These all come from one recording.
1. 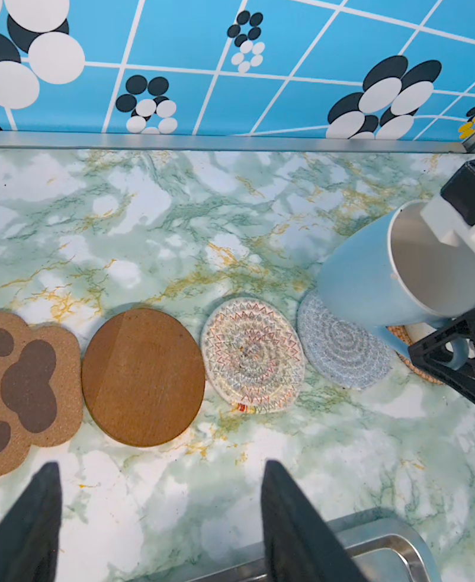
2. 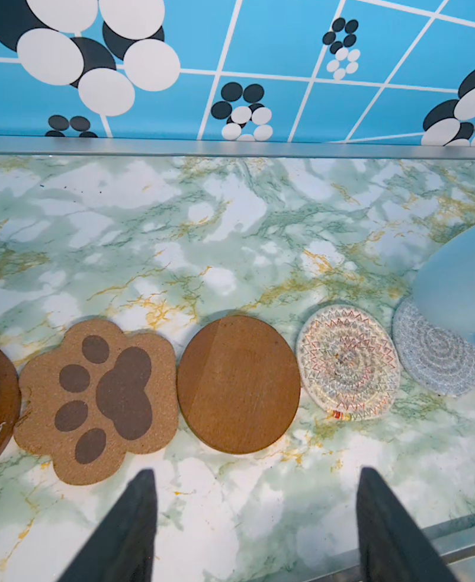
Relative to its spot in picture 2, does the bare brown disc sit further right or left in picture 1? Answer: Left.
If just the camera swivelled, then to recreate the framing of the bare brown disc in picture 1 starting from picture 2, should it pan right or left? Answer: Right.
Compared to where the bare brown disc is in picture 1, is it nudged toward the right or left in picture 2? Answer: Right.
